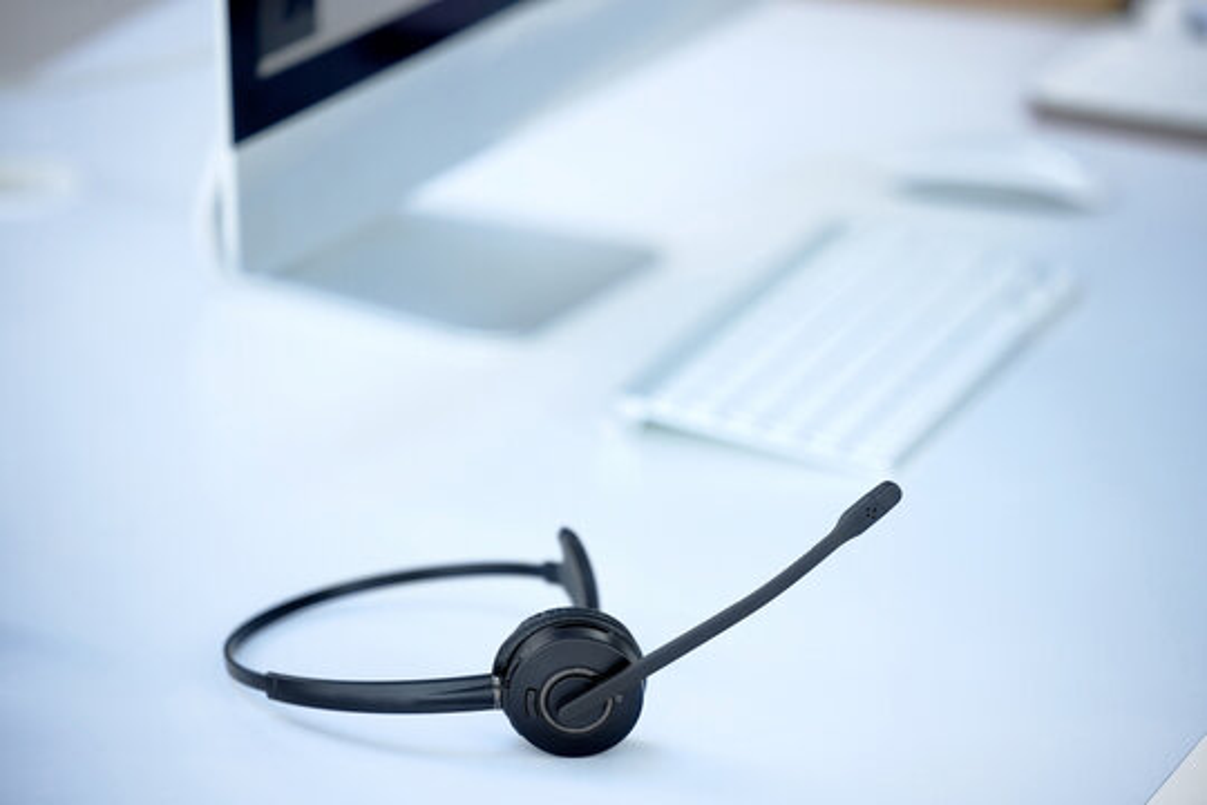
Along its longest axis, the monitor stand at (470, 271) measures 0.2 metres.
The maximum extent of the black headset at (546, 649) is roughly 0.3 metres.
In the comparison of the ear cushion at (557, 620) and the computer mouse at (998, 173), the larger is the computer mouse.
